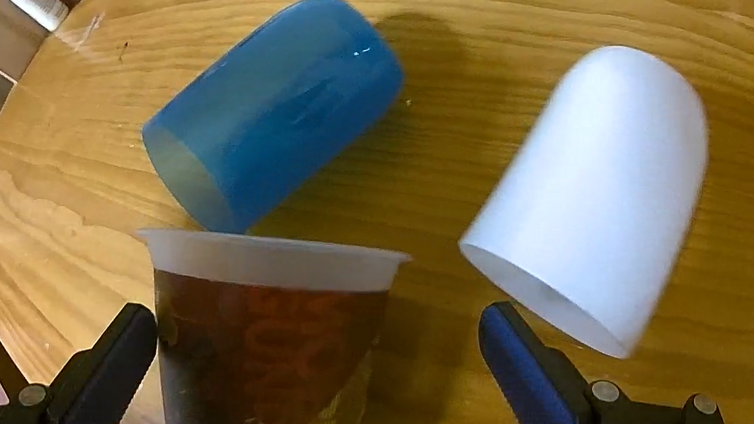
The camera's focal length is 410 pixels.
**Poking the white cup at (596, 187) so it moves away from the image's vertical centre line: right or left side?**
Left.

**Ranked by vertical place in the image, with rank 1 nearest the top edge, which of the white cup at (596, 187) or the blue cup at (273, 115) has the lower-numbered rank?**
The blue cup.

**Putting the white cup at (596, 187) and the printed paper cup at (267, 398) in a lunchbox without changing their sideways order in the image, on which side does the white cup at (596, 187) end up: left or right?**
Right.

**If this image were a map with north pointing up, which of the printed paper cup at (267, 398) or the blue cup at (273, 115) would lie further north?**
The blue cup.

